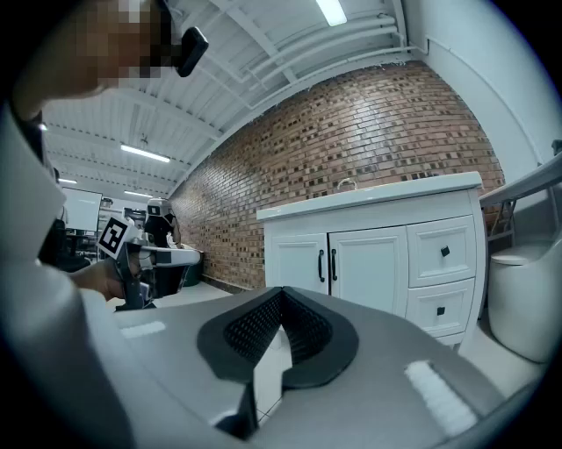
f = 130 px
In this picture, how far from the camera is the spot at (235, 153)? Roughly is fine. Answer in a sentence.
From where the picture was taken, the spot at (235, 153) is about 6 feet away.
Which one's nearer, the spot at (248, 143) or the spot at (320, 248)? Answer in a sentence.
Between the spot at (320, 248) and the spot at (248, 143), the nearer to the camera turns out to be the spot at (320, 248).
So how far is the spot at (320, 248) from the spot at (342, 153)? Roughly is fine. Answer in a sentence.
Between the spot at (320, 248) and the spot at (342, 153), the distance is 3 feet.
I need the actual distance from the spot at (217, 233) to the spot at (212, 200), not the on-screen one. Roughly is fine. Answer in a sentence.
The distance from the spot at (217, 233) to the spot at (212, 200) is 2 feet.
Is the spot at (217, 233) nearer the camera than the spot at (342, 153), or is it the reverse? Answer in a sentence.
Of the spot at (217, 233) and the spot at (342, 153), the lower depth value goes to the spot at (342, 153).
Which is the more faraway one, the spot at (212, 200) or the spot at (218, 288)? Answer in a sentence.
As for the spot at (212, 200) and the spot at (218, 288), the farther away is the spot at (212, 200).
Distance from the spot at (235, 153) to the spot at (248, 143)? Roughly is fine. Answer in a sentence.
In the real scene, the spot at (248, 143) and the spot at (235, 153) are separated by 1 foot, point to point.
